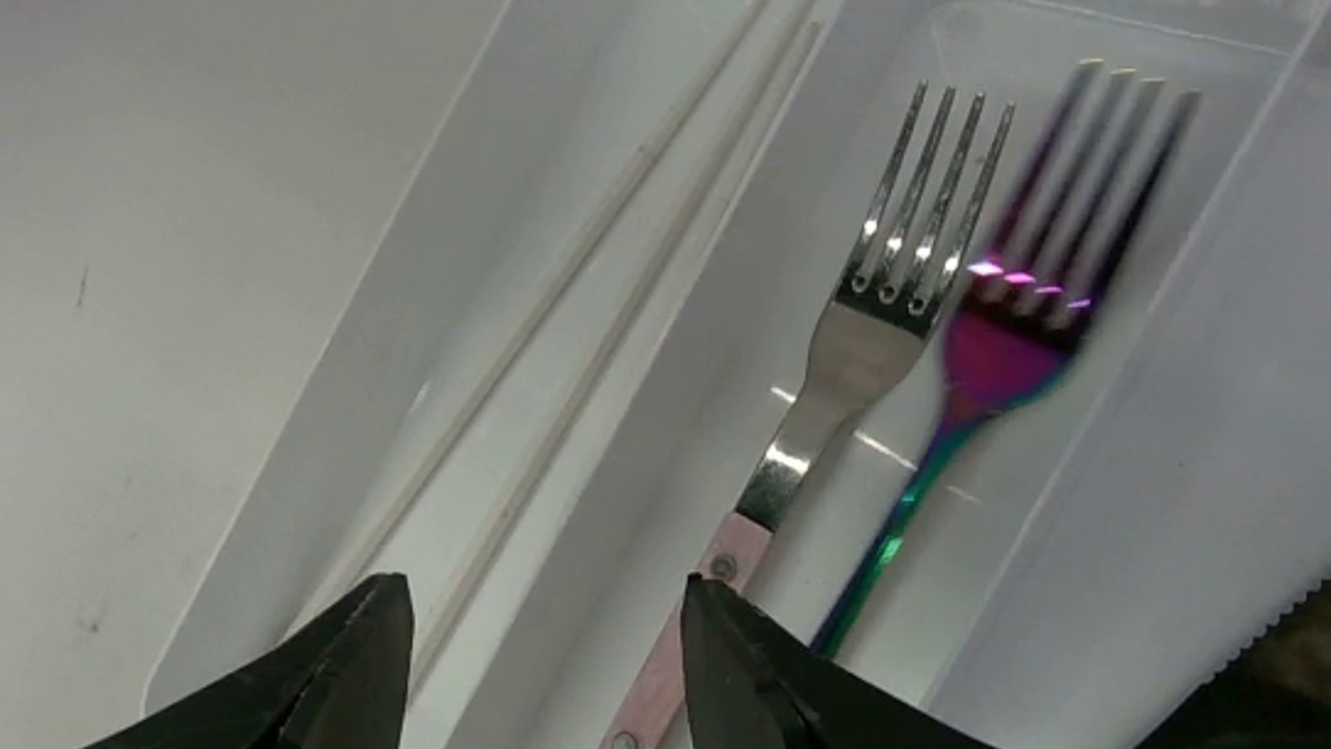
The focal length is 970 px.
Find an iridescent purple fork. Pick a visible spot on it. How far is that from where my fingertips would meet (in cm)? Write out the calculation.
Where the fingertips would meet: at (541, 598), depth ~ 14.9 cm
Iridescent purple fork: at (1027, 313), depth ~ 19.9 cm
Forward = object depth - fingertip depth = 19.9 - 14.9 = 5.0 cm
Right of the fingertips ~ 10.0 cm
Down from the fingertips ~ -5.2 cm
Total distance = sqrt(forward**2 + right**2 + down**2) = sqrt(5.0**2 + 10.0**2 + (-5.2)**2) = 12.3 cm
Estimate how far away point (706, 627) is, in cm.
12.5
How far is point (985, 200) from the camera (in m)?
0.206
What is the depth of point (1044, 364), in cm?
19.5
